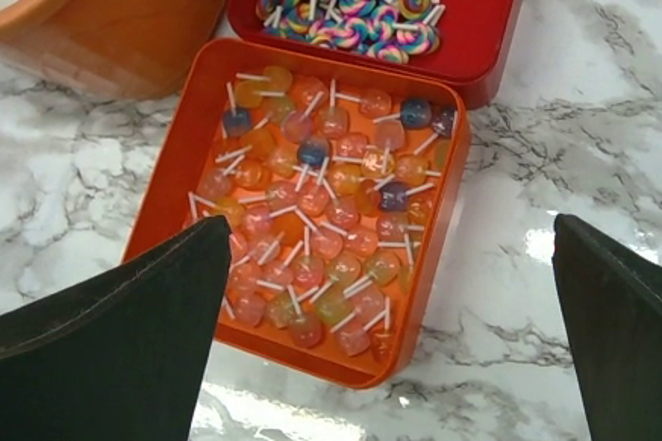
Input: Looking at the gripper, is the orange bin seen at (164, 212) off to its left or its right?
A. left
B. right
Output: A
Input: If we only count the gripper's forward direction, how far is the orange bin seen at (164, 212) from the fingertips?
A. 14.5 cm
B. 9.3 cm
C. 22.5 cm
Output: A
